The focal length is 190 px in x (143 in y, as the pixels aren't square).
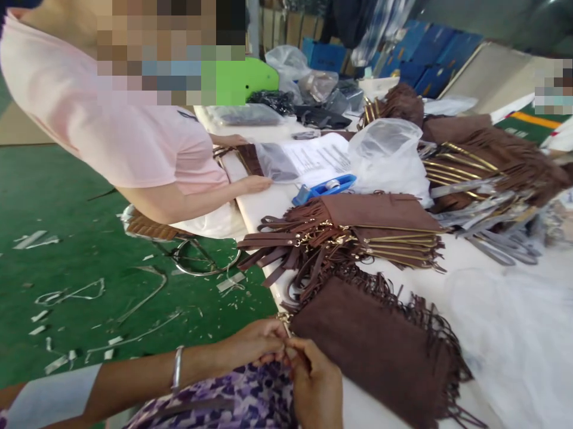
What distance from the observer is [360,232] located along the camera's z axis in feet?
1.306

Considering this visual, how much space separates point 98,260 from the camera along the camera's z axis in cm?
119.7

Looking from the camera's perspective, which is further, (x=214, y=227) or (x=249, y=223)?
(x=214, y=227)

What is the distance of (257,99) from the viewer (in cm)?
104.7

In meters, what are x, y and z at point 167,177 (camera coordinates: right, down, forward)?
(-0.234, -0.098, 0.391)

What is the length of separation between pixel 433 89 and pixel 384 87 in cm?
253.7

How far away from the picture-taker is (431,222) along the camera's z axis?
45.1 cm

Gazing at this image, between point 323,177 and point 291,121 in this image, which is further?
point 291,121

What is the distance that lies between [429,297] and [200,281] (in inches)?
44.17

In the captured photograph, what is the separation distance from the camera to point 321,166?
2.352 ft

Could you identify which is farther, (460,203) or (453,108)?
(453,108)

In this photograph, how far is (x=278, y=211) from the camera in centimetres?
57.0

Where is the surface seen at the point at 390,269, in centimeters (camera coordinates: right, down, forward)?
(27.7, 19.4, 47.1)

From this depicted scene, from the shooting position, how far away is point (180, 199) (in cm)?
40.7

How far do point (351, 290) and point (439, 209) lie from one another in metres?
0.494

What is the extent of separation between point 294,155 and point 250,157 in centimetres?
18.0

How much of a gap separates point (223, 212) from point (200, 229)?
0.104 metres

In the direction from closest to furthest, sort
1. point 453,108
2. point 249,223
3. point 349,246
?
point 349,246, point 249,223, point 453,108

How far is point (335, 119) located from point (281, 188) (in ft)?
2.540

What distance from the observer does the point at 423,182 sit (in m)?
0.567

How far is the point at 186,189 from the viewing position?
50.3 cm

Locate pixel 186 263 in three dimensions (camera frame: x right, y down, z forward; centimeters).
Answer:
(-59.7, 39.2, 116.8)

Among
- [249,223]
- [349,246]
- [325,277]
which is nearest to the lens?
[325,277]
